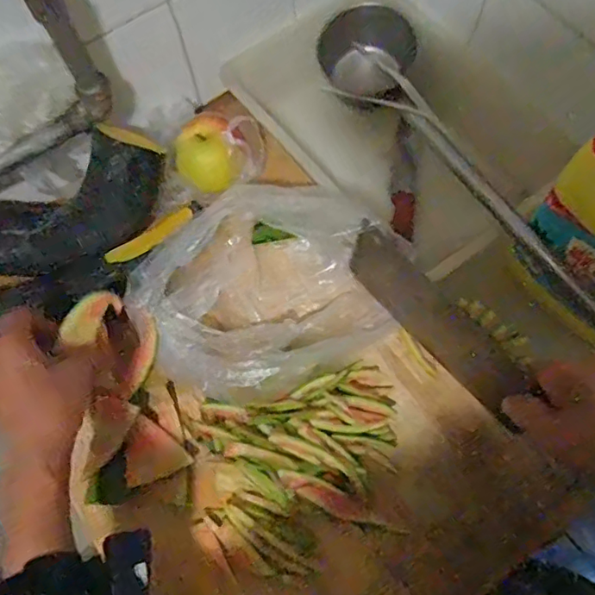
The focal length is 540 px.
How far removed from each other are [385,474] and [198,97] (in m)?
0.442

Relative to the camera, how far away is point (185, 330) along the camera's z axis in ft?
1.631

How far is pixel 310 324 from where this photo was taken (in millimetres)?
506

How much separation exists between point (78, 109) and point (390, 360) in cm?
36.6

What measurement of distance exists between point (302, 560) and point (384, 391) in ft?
0.525

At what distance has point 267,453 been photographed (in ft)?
1.487

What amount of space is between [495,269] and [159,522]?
37.5 centimetres

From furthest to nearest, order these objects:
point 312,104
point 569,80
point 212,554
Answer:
1. point 312,104
2. point 569,80
3. point 212,554

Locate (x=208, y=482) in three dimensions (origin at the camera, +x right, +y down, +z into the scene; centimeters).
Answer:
(-7.9, 16.4, 47.7)

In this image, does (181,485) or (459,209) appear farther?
(459,209)

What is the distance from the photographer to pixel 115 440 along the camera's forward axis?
1.588 ft

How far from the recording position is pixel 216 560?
1.490 feet

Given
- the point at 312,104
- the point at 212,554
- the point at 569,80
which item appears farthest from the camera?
the point at 312,104

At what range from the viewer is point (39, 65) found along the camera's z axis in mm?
458

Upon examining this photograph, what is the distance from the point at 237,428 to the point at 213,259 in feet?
0.554

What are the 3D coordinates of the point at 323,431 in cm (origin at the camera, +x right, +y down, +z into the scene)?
(2.2, 11.3, 45.3)

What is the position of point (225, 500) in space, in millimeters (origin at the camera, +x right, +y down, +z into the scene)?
(-63, 178, 471)

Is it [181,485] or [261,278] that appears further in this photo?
[261,278]

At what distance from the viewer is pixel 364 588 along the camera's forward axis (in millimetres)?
439

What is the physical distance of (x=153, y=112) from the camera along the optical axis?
57.7 cm

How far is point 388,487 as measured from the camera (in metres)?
0.462

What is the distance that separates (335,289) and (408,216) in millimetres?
130

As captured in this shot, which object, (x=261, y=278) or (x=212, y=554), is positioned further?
(x=261, y=278)
